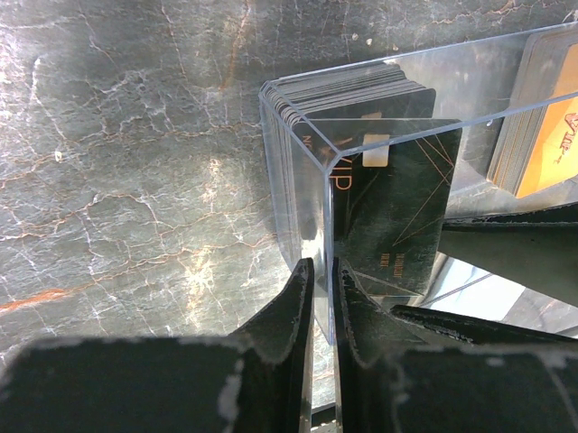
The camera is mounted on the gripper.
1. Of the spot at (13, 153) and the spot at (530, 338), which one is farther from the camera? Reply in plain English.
Measured from the camera, the farther of the spot at (530, 338) and the spot at (13, 153) is the spot at (13, 153).
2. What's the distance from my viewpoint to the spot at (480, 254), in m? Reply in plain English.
The spot at (480, 254) has a depth from the camera of 0.150 metres.
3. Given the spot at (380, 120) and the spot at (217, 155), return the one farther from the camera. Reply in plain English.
In this photo, of the spot at (380, 120) and the spot at (217, 155), the more distant one is the spot at (217, 155).
